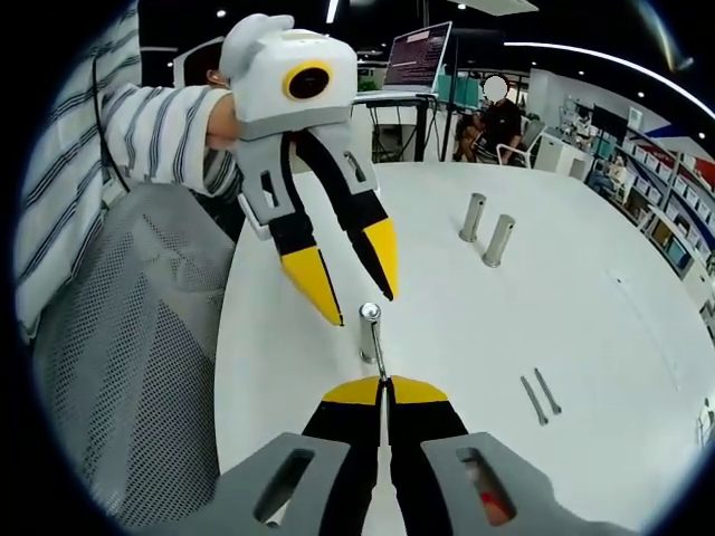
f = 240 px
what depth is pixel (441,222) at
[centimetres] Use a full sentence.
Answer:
The estimated depth of pixel (441,222) from the camera is 33.2 centimetres.
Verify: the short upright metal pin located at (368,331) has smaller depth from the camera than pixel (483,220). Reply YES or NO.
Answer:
YES
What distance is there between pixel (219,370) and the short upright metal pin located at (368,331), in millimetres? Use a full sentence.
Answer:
The 3D distance between pixel (219,370) and the short upright metal pin located at (368,331) comes to 143 millimetres.
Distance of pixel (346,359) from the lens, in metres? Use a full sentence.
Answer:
From the viewpoint of this photo, pixel (346,359) is 0.184 metres away.
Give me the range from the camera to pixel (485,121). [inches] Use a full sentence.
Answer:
In this image, the depth of pixel (485,121) is roughly 63.5 inches.
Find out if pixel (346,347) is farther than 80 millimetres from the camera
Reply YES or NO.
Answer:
YES
